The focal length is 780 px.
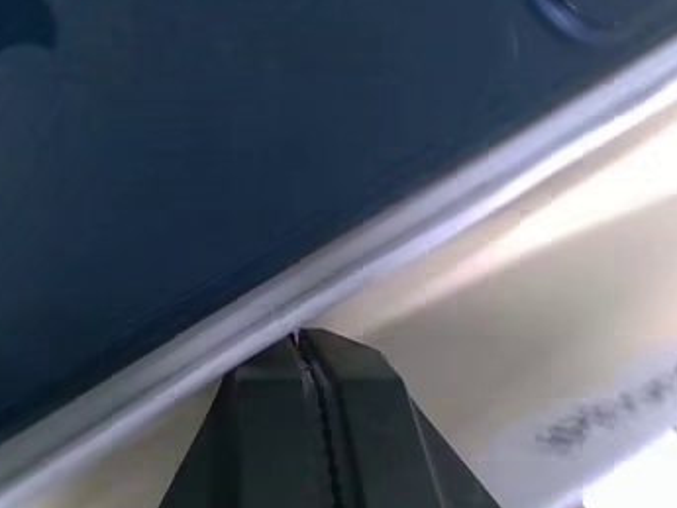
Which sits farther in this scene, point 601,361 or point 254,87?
point 601,361

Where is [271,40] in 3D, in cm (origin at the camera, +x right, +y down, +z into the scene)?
(-0.7, -2.2, 8.1)

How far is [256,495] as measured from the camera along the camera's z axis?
63 mm

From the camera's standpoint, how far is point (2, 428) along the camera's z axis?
72mm

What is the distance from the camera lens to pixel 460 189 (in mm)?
94

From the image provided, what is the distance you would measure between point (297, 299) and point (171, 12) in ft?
0.108

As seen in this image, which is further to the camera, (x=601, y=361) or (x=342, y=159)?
(x=601, y=361)

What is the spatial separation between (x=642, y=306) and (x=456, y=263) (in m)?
0.033

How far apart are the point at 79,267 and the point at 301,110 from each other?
28mm

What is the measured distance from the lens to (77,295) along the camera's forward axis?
75 mm

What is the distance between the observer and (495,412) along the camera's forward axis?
0.363 ft

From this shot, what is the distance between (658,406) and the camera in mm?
111

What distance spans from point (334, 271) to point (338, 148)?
0.046ft

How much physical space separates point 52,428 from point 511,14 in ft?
0.221

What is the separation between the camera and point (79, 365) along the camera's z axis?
0.245 feet

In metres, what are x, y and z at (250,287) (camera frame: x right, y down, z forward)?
(-0.010, 0.004, 0.083)

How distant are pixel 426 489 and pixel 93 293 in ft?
0.122

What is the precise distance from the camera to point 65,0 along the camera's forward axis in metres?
0.075

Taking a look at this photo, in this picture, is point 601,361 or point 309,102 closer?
point 309,102

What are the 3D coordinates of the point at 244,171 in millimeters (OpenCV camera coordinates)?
(-10, -8, 80)

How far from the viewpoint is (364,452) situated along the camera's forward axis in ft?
0.227
